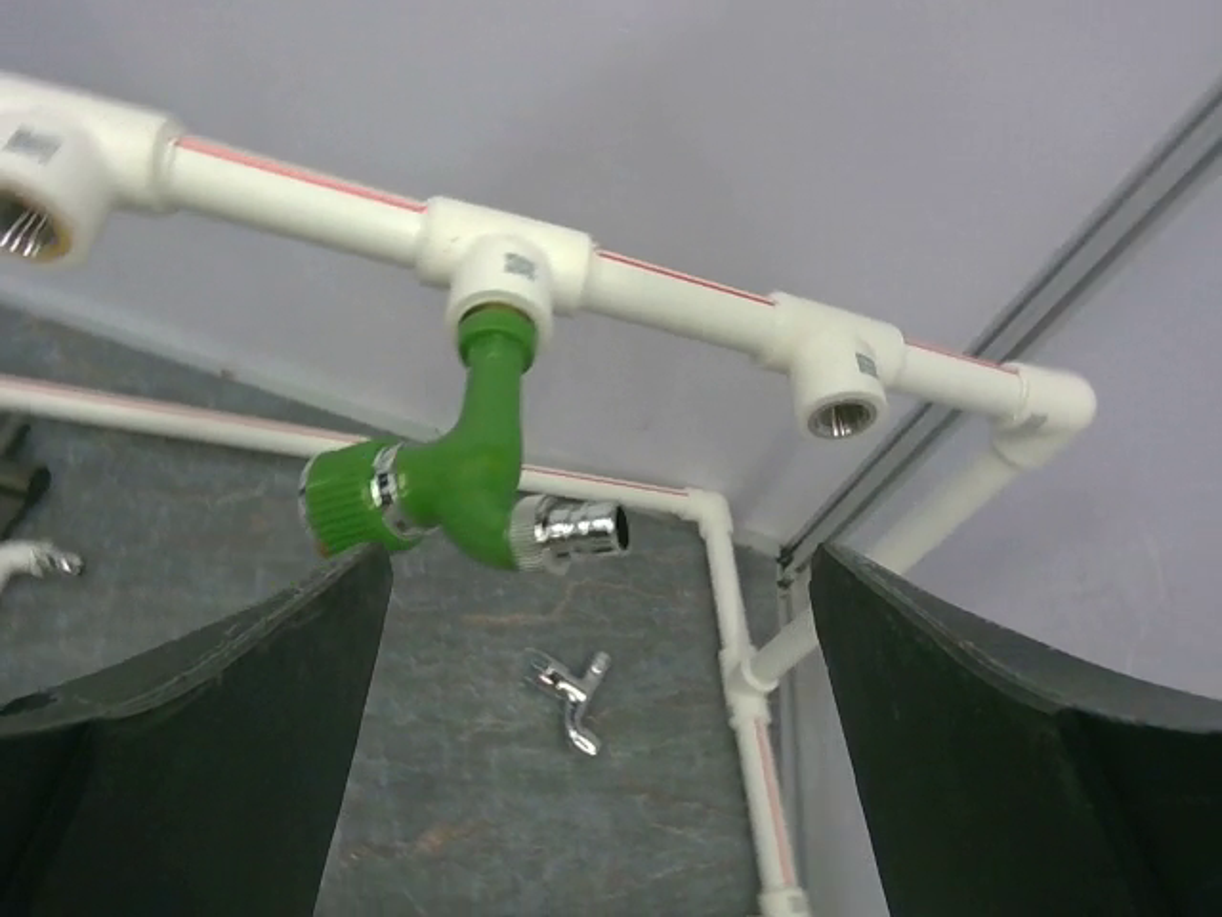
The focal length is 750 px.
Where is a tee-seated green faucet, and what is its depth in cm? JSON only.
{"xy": [384, 491], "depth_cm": 21.4}
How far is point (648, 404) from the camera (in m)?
0.690
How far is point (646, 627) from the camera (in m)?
0.662
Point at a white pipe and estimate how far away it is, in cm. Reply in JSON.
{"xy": [235, 186], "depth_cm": 24.7}
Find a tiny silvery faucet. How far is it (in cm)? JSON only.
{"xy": [548, 677], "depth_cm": 59.0}
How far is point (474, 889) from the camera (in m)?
0.488
